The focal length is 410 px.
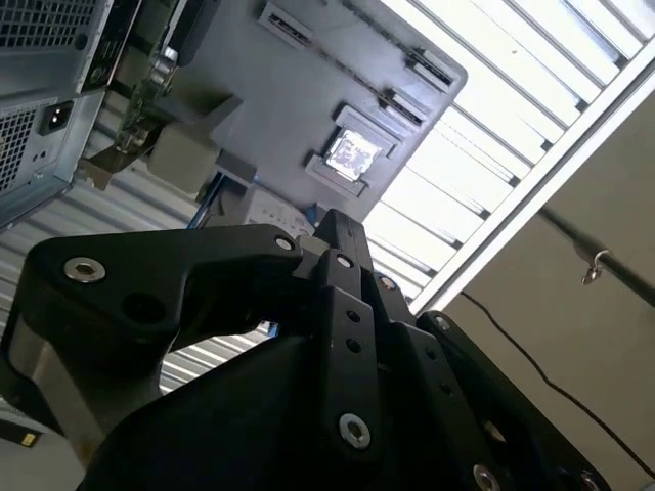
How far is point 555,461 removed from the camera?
77 mm

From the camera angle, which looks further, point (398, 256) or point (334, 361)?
point (398, 256)

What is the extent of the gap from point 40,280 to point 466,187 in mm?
358

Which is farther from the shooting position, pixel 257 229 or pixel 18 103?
pixel 18 103

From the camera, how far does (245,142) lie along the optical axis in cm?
33.9

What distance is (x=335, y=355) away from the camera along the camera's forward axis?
76mm

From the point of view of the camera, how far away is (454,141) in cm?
35.2

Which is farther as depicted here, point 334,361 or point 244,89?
point 244,89

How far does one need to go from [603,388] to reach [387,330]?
152.1cm

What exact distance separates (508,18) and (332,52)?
0.138 m

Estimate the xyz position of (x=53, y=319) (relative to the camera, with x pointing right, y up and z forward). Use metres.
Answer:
(-0.045, -0.012, 0.066)

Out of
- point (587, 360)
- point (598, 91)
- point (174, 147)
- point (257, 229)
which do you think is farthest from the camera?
point (587, 360)

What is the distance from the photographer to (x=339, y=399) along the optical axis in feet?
0.218

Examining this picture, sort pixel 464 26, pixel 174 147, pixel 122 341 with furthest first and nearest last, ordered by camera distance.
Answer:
1. pixel 464 26
2. pixel 174 147
3. pixel 122 341

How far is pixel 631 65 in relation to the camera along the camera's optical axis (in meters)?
0.324

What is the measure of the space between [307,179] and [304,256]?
0.242 meters

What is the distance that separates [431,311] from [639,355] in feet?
4.536

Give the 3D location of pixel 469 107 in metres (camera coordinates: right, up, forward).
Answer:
(0.120, 0.115, 0.338)

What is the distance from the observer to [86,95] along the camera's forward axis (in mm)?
286

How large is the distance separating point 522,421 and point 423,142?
298mm

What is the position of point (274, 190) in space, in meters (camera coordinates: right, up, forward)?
(-0.046, 0.048, 0.359)

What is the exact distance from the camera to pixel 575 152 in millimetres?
356

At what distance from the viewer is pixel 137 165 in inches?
13.91
